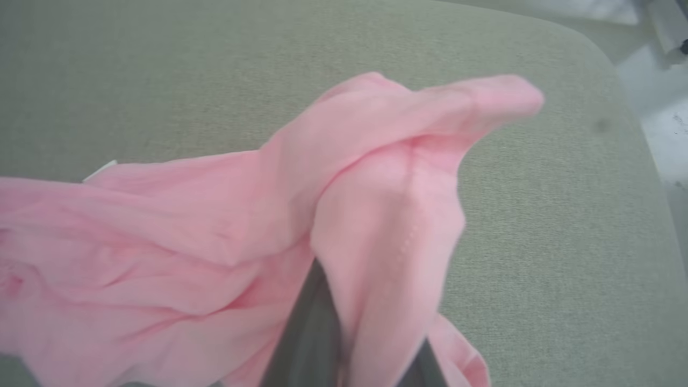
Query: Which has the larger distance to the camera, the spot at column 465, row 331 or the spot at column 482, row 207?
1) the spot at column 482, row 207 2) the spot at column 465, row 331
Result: 1
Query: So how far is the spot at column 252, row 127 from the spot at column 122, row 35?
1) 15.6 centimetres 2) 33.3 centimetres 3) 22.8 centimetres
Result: 1
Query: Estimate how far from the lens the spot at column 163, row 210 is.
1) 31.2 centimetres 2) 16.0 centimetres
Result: 2
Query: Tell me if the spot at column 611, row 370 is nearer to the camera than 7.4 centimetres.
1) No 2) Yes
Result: 1
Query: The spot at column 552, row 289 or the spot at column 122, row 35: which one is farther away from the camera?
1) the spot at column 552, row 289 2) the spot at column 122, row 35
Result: 2
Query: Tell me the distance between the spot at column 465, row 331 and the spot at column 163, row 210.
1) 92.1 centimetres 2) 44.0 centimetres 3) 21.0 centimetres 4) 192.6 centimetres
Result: 3
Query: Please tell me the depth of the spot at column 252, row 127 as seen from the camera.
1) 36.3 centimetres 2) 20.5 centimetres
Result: 2
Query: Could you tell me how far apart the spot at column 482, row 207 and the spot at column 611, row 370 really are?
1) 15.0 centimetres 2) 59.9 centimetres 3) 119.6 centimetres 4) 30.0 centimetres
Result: 1
